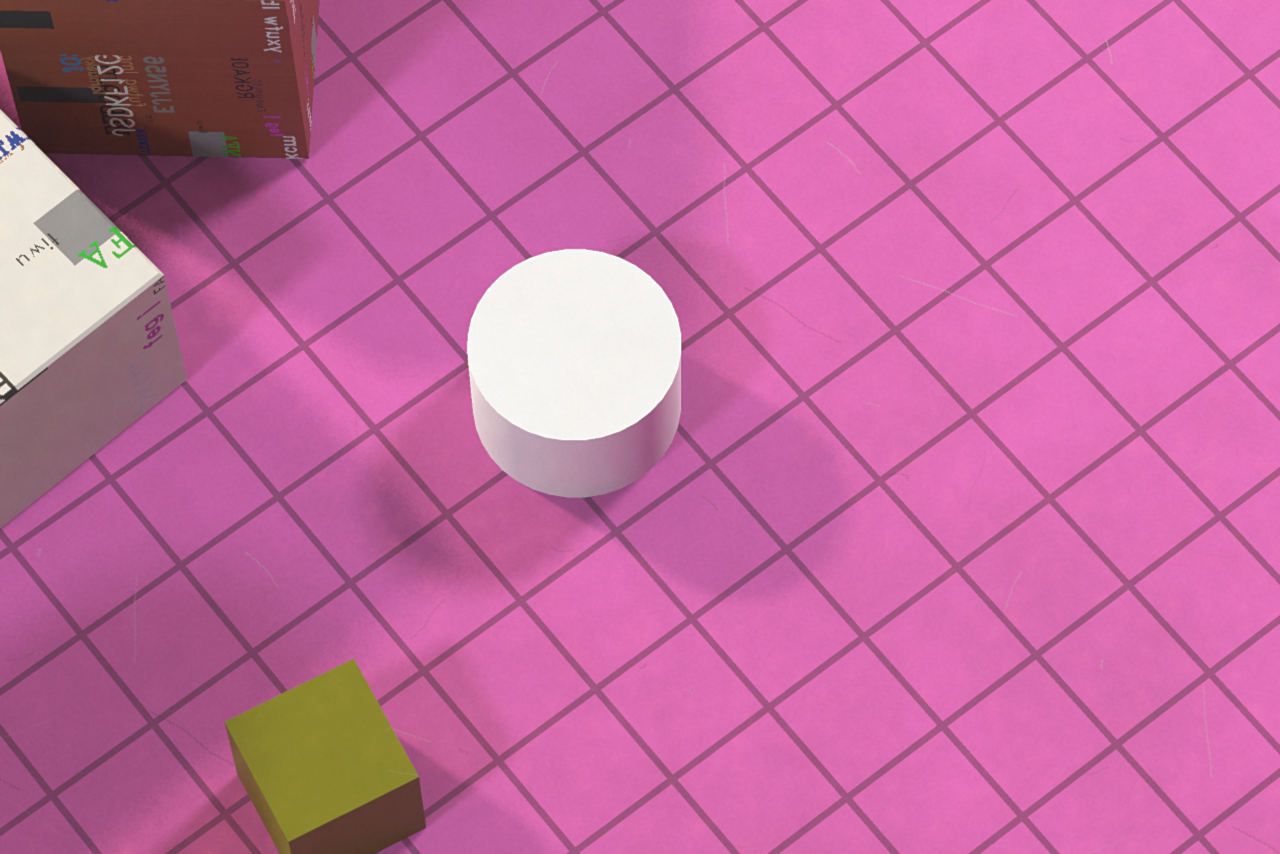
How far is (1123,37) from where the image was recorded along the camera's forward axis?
1.035 metres

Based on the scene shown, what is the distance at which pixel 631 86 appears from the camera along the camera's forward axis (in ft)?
3.381

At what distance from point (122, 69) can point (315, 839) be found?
0.182 meters

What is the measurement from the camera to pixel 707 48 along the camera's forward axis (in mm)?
1035

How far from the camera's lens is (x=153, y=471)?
98.9 cm

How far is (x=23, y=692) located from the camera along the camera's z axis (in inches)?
38.04

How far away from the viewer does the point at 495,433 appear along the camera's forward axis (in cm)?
97.4

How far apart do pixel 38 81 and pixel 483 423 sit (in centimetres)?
12.6

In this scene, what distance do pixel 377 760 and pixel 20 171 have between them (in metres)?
0.151

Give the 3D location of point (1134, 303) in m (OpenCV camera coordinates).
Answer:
(0.111, -0.028, 1.005)

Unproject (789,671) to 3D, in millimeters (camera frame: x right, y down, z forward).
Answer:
(32, 53, 967)

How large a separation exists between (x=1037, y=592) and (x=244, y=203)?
201mm

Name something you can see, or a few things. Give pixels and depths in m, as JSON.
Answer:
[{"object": "cylinder", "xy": [575, 372], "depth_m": 0.966}]

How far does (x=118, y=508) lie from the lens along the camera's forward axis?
3.232ft

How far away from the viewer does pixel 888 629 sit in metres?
0.971
